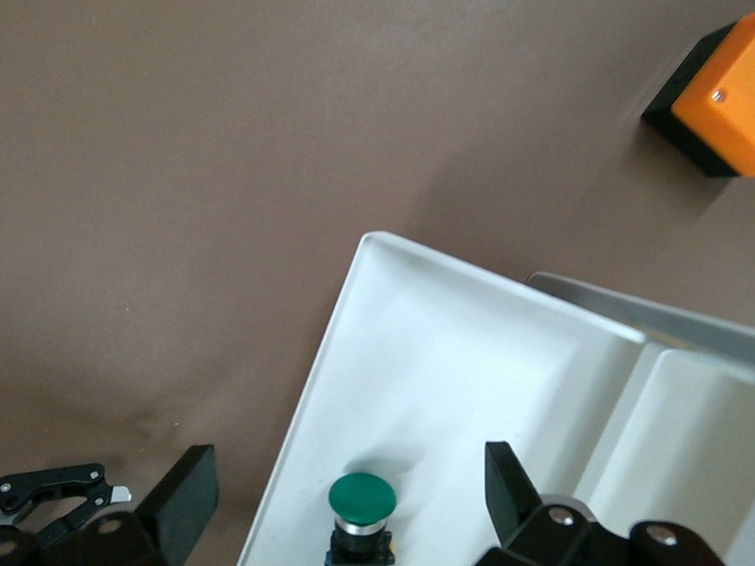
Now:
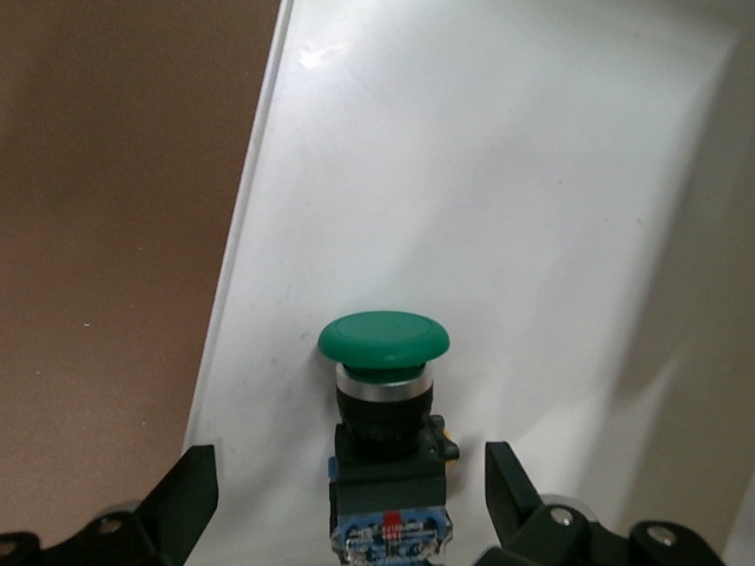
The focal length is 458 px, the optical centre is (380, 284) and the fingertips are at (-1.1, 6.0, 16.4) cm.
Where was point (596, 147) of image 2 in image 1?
[494, 394]
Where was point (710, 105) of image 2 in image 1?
[561, 377]
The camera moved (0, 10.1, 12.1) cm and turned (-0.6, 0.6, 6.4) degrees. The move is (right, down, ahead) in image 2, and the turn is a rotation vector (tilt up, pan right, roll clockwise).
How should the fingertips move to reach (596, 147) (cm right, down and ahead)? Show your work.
Same point in image 1: (494, 394)
Lens distortion: small
With the camera's turn undone = (494, 394) rotated by (0.6, -0.6, -6.4) degrees = (500, 376)
Parallax in y = 376 - 147 = 229 px
Pixels from centre = 376 - 284 = 92 px
Depth = (focal length · move down - pixels from centre · move ahead) / parallax = (458 · 10.1 - 92 · 12.1) / 229 = (4625.8 - 1113.2) / 229 = 3512.6 / 229 = 15.3 cm
Right of the camera = (x - centre x) · depth / focal length = (596 - 380) · 15.3 / 458 = 7.2 cm
Down from the camera = (y - centre y) · depth / focal length = (147 - 284) · 15.3 / 458 = -4.6 cm
Offset = (right, down, depth) - fingertips = (7.2, -4.6, 15.3) - (-1.1, 6.0, 16.4) = (8.3, -10.6, -1.1) cm
Would closing now pinch that exact spot? no
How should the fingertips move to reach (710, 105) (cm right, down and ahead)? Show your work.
Same point in image 1: (561, 377)
Lens distortion: small
With the camera's turn undone = (561, 377) rotated by (0.6, -0.6, -6.4) degrees = (564, 351)
Parallax in y = 351 - 105 = 246 px
Pixels from centre = 351 - 284 = 67 px
Depth = (focal length · move down - pixels from centre · move ahead) / parallax = (458 · 10.1 - 67 · 12.1) / 246 = (4625.8 - 810.7) / 246 = 3815.1 / 246 = 15.5 cm
Right of the camera ≈ 11.3 cm
Down from the camera ≈ -6.2 cm
Offset = (right, down, depth) - fingertips = (11.3, -6.2, 15.5) - (-1.1, 6.0, 16.4) = (12.4, -12.2, -0.9) cm
Would closing now pinch that exact spot? no
